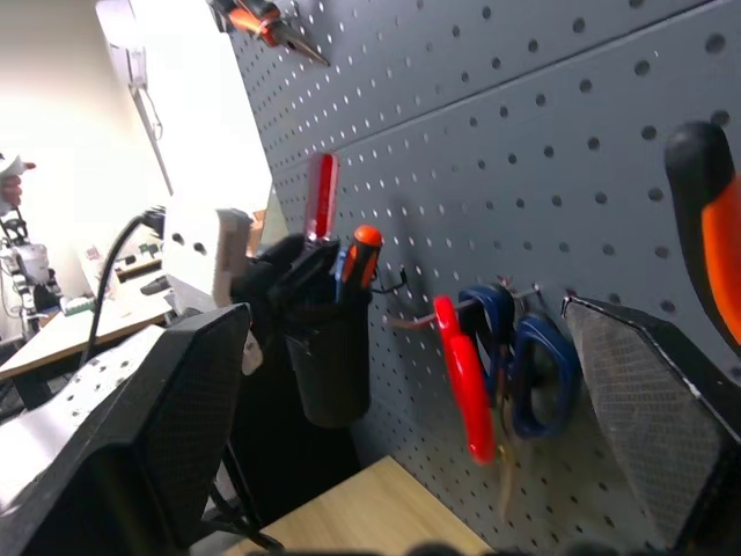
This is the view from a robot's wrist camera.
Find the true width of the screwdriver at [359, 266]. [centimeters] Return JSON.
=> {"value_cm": 2.4}
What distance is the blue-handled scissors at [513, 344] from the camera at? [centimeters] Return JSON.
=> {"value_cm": 24.2}
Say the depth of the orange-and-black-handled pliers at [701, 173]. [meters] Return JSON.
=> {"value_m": 0.104}
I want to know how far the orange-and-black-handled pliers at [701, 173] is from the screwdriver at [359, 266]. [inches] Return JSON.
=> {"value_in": 10.0}
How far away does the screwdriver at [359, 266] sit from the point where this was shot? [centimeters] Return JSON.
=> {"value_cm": 34.4}
